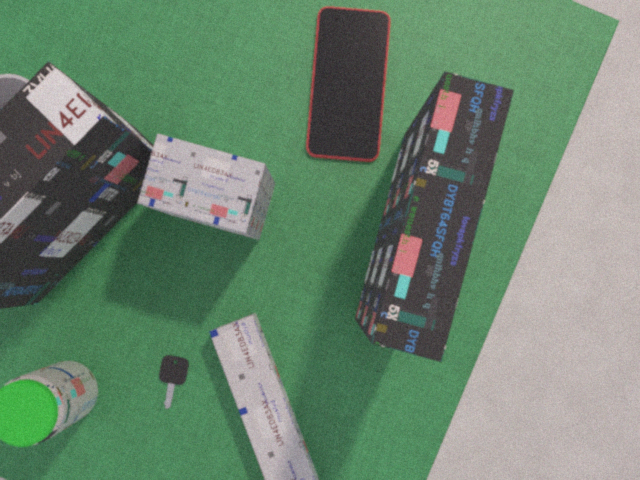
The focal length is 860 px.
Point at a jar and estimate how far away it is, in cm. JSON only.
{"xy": [45, 402], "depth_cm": 72.4}
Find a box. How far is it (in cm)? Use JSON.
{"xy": [207, 186], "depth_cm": 70.5}
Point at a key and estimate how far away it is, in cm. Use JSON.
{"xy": [173, 374], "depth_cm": 86.1}
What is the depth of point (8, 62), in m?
0.875
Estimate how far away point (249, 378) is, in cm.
82.5
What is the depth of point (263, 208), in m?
0.810
